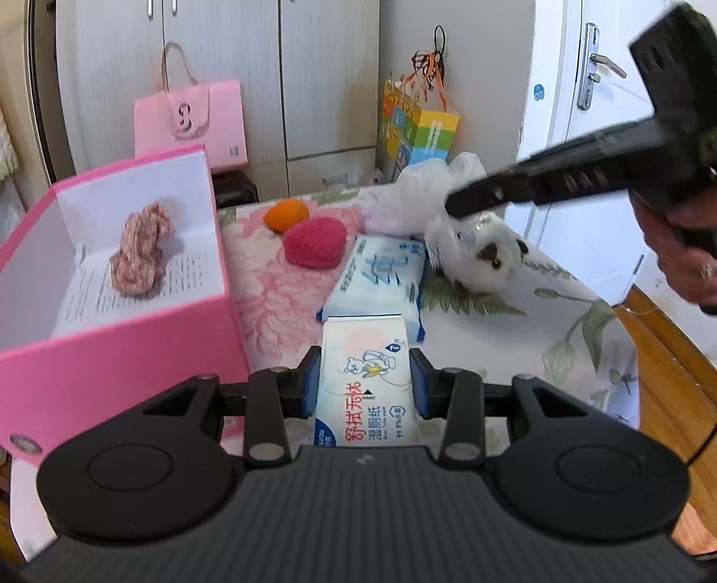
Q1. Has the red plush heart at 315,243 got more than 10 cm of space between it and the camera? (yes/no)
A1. Yes

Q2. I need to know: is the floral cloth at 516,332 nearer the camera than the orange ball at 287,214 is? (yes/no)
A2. Yes

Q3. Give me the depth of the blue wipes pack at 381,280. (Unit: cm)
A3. Roughly 28.2 cm

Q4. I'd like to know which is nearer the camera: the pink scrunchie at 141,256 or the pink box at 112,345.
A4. The pink box

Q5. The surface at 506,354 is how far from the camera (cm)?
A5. Roughly 24.1 cm

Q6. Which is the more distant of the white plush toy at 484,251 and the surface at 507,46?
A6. The surface at 507,46

